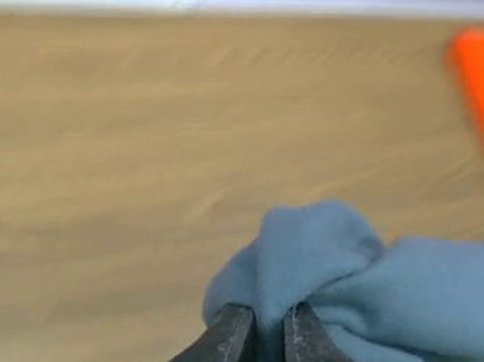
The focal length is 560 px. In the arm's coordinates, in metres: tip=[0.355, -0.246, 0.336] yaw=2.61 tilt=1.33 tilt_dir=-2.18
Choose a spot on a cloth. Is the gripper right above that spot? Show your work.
Cloth: pixel (447, 319)
Spot straight below the gripper: (271, 309)
Error right in the image: about 0.049 m
Error up in the image: about -0.001 m
Image right, in the arm's axes = (cos(yaw), sin(yaw)) = (cos(2.61), sin(2.61)) = (-0.862, 0.507)
Image up, in the arm's axes = (-sin(yaw), cos(yaw)) = (-0.507, -0.862)
Move = error right * image right + error up * image up = 0.049 * (-0.862, 0.507) + (-0.001) * (-0.507, -0.862) = (-0.042, 0.026) m
New position = tip + move = (0.355, -0.246) + (-0.042, 0.026) = (0.313, -0.220) m
Length of the move = sqrt((-0.042)^2 + 0.026^2) = 0.049 m
Lined up (within 0.02 m)? 0.049 >= 0.02, so no
